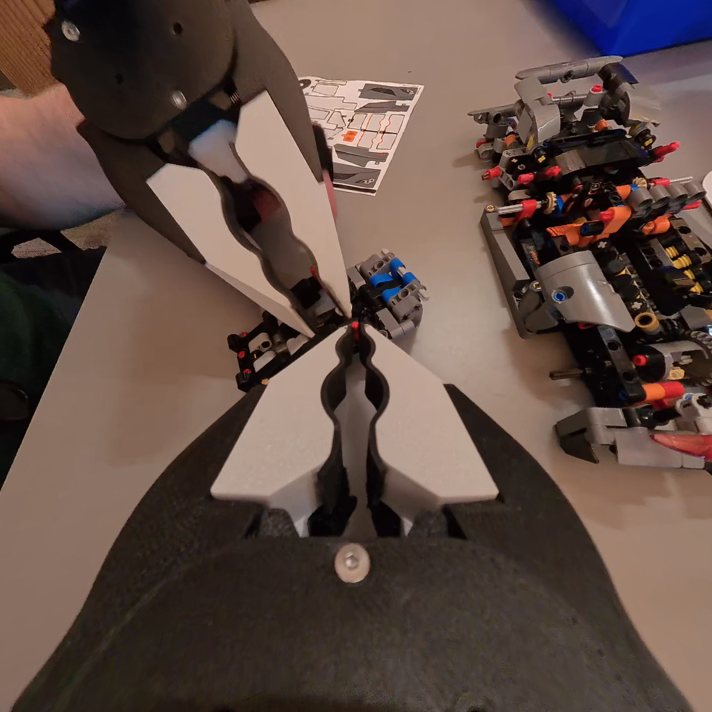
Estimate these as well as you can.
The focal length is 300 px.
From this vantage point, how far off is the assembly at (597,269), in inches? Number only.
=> 6
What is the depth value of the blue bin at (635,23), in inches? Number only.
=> 10
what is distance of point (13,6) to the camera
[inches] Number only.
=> 15
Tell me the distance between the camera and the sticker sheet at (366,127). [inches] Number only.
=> 11
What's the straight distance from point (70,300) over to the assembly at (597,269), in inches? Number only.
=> 18
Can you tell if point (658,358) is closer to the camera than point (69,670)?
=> No
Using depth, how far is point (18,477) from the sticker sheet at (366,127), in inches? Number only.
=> 15
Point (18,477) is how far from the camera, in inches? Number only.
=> 7
